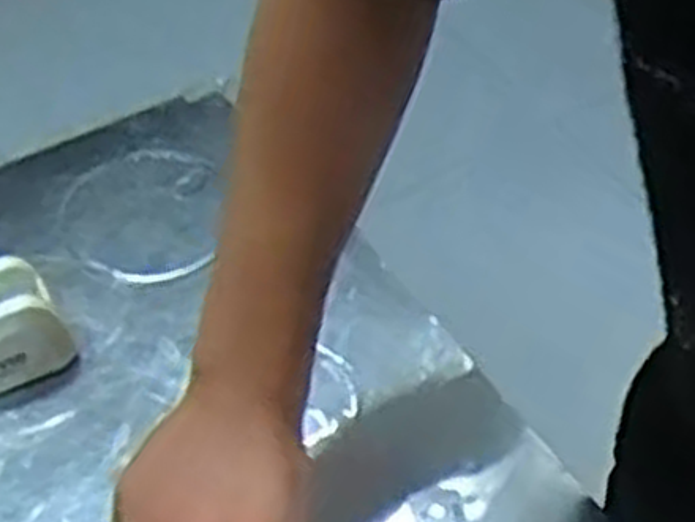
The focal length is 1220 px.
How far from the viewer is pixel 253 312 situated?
0.567 metres

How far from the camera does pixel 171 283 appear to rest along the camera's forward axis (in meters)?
0.764

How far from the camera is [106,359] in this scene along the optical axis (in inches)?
28.30

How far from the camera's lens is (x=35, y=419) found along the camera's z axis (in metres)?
0.696

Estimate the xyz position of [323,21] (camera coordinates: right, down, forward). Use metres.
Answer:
(-0.011, -0.106, 0.543)

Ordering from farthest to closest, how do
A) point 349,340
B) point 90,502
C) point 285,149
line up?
point 349,340 > point 90,502 > point 285,149

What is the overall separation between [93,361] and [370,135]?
0.246 meters

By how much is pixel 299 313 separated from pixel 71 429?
18.6 centimetres

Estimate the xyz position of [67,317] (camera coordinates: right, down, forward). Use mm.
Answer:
(-166, 33, 721)

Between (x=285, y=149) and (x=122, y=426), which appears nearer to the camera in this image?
(x=285, y=149)

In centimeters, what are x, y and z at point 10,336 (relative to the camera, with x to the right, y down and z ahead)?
(-19.0, 4.2, 68.7)

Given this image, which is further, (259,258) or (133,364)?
(133,364)

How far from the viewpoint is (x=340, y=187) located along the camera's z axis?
576 millimetres

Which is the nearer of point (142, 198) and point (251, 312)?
point (251, 312)

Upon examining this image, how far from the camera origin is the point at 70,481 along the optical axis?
2.178ft

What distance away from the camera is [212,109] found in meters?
0.852

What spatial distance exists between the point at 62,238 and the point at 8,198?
5.3 cm

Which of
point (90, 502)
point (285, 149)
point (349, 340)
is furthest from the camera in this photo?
point (349, 340)

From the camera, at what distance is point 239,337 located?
56.9 cm

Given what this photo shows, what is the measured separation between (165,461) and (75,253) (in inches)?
9.29

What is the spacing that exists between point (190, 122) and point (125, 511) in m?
0.350

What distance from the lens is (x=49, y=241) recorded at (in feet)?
2.560

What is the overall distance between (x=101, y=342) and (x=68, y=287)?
53 mm
